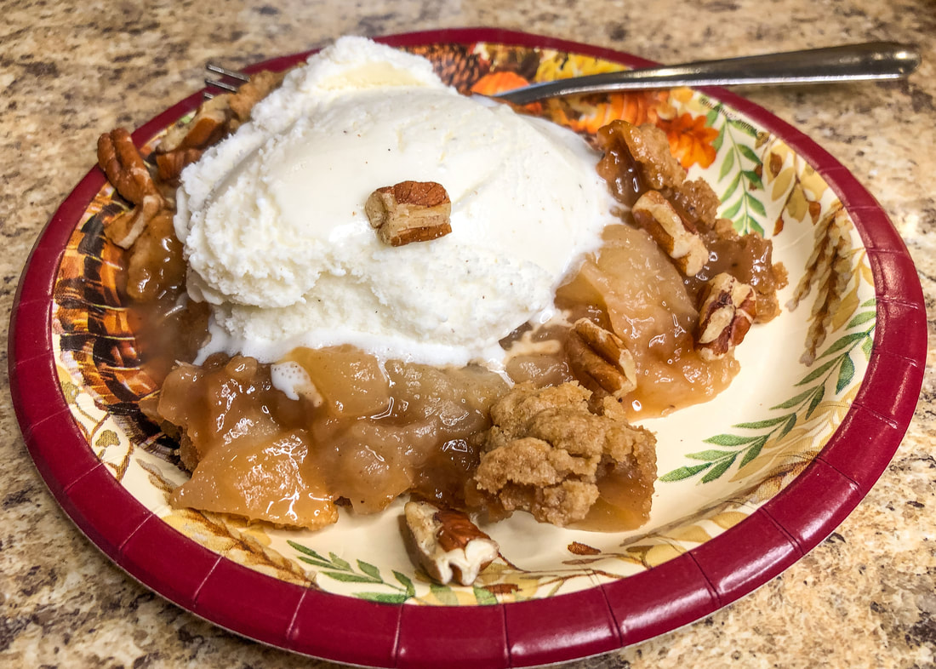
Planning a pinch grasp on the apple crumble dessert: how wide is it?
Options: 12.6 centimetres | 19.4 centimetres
12.6 centimetres
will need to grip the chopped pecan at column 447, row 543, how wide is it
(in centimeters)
1.6 centimetres.
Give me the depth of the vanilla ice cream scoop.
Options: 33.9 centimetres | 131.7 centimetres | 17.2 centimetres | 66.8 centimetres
17.2 centimetres
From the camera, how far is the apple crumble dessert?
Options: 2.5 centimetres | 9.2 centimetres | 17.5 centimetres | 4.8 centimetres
17.5 centimetres
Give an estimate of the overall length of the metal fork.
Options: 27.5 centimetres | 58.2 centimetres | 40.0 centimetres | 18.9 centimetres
18.9 centimetres
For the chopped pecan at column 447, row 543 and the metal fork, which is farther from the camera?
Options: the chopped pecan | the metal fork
the metal fork
